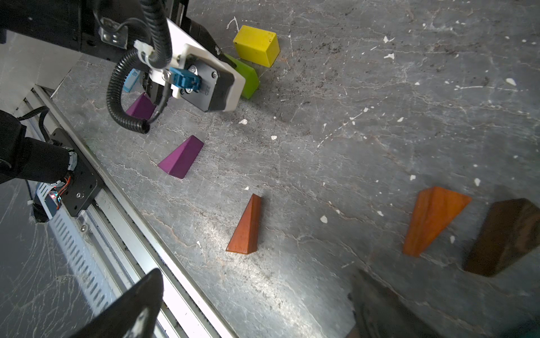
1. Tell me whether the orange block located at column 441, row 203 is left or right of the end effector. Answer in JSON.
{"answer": "right"}
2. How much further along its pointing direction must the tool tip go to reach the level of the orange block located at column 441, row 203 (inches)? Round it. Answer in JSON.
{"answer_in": 3}
